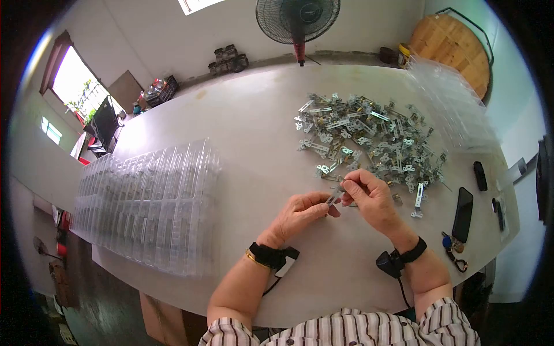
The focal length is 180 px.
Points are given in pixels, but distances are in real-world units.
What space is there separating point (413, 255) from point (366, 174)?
7.64 inches

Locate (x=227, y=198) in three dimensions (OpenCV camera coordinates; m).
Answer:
(-0.146, 0.053, 0.474)

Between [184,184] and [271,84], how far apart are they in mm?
489

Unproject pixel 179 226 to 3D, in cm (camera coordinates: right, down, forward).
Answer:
(-24.3, 11.2, 36.8)

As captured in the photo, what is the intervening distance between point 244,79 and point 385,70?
650 millimetres

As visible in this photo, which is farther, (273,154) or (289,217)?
(273,154)

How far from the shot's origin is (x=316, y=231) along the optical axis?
378 millimetres

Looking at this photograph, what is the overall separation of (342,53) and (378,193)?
2.428m

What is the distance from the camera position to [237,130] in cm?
55.2

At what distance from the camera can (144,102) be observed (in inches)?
83.12

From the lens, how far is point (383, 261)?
0.277m

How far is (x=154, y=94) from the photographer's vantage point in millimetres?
2058

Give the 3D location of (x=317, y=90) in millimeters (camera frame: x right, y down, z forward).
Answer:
(134, -319, 575)

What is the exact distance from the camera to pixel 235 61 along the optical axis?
198.3 centimetres

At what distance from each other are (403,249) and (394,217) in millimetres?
82

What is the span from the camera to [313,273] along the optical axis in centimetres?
34.9

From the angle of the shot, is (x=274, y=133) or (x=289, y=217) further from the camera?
(x=274, y=133)

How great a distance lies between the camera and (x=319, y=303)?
0.311m

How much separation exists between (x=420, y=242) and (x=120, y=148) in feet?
4.260

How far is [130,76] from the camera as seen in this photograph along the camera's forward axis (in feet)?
6.713
